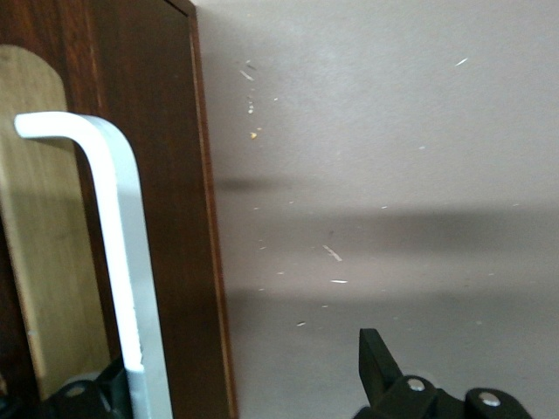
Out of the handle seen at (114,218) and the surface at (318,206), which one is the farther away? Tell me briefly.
Farther: the surface at (318,206)
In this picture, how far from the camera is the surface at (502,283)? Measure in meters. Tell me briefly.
Maybe 0.228 m.
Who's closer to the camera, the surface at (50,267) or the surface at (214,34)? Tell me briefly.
Pretty sure it's the surface at (50,267).
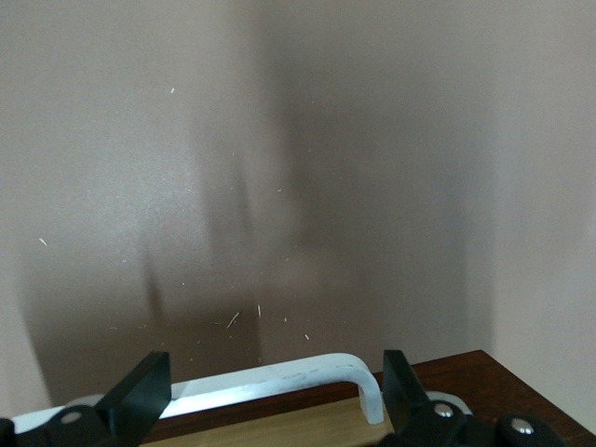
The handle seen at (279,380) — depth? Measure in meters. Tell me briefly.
0.156 m from the camera.
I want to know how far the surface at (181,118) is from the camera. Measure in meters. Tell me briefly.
I'd say 0.261 m.
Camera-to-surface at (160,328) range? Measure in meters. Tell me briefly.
Depth: 0.288 m.
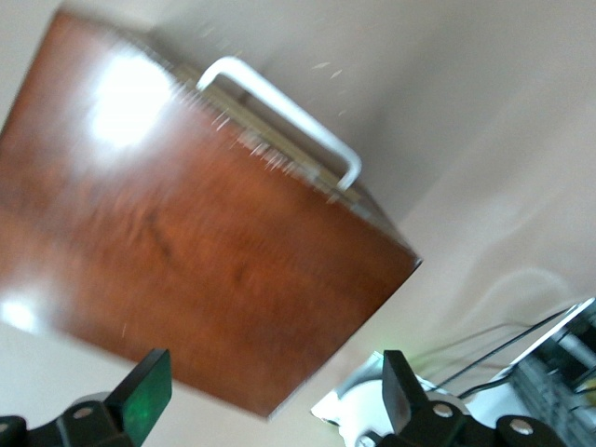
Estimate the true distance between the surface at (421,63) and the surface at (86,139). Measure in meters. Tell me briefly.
Approximately 0.401 m.
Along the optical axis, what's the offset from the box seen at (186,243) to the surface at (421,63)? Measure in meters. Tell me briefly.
0.157 m more distance.
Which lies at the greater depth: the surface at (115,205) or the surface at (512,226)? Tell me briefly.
The surface at (512,226) lies farther out.
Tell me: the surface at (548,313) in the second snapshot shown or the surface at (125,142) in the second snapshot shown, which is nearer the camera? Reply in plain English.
The surface at (125,142) in the second snapshot shown, by the look of it.
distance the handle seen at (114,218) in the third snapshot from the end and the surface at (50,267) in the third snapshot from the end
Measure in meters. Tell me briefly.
They're about 0.034 m apart.
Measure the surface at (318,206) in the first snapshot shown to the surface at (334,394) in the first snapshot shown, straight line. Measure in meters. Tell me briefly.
Best guess: 0.157 m.
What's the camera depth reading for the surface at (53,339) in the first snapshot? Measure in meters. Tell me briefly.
That's 0.118 m.
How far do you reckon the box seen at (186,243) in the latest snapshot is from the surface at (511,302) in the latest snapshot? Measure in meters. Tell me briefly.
Somewhere around 0.604 m.
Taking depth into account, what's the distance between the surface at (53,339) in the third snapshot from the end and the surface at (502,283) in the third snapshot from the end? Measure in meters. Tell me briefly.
~0.255 m
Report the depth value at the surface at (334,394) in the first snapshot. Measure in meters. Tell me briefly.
About 0.274 m from the camera.
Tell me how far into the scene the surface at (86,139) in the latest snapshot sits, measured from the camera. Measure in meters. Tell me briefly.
I'd estimate 0.266 m.
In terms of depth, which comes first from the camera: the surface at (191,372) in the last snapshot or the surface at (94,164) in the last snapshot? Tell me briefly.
Closer: the surface at (94,164) in the last snapshot
